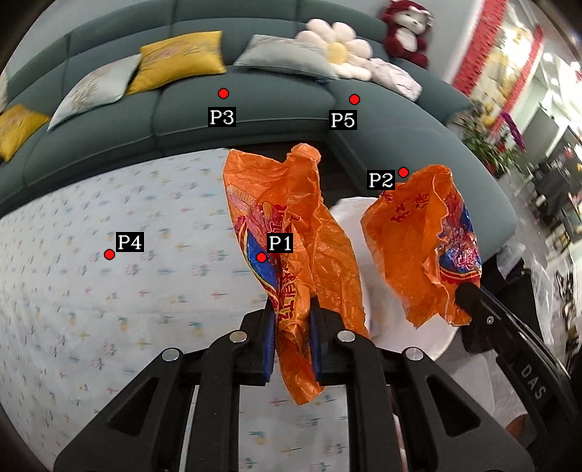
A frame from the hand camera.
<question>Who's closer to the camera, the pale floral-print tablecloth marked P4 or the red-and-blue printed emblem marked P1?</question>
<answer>the red-and-blue printed emblem</answer>
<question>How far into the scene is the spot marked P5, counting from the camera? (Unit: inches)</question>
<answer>30.2 inches</answer>
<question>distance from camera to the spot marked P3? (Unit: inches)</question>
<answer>25.6 inches</answer>
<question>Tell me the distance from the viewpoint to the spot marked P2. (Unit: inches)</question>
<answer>22.0 inches</answer>
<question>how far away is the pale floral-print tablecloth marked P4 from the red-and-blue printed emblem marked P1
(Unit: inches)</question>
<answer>10.7 inches</answer>
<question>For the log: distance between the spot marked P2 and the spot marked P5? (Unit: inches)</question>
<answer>17.0 inches</answer>
